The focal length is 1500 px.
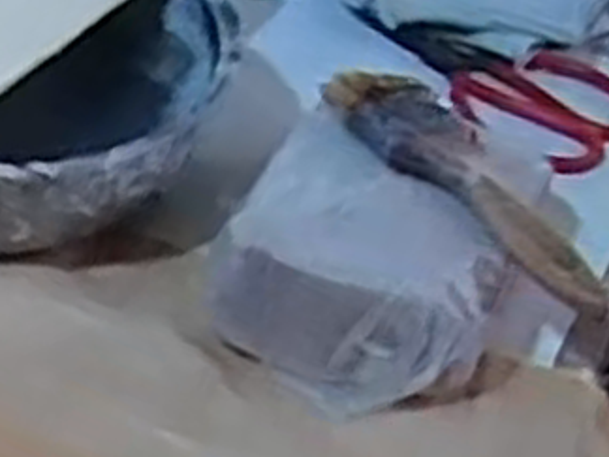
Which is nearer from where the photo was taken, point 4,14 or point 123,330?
point 123,330

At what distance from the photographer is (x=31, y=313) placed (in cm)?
65.2

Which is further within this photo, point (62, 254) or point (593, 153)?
point (593, 153)

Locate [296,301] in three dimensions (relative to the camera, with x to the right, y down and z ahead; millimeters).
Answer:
(-3, 30, 609)

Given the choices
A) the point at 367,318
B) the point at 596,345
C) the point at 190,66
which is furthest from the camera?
the point at 190,66

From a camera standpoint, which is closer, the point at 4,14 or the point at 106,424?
the point at 106,424

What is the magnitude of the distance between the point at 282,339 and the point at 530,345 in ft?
0.367

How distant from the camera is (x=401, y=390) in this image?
0.614 metres

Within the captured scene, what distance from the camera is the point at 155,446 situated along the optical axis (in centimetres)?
60.9

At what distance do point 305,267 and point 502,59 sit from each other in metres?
0.269

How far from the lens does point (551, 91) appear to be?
0.808m

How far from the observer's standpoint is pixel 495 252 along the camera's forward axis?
61.3 centimetres

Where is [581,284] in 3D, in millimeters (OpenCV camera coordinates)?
(108, 22, 591)

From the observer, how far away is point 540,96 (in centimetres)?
80.2

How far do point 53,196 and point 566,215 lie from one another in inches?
10.21

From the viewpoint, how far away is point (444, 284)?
0.602 metres

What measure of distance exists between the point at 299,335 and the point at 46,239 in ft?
0.426

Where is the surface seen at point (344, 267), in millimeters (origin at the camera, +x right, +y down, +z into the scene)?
(16, 16, 604)

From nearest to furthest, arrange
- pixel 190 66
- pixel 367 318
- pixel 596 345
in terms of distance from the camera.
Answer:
pixel 367 318, pixel 596 345, pixel 190 66

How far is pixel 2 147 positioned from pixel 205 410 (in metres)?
0.138

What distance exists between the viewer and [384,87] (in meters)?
0.671

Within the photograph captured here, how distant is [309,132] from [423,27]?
173 mm

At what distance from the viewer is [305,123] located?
0.703m
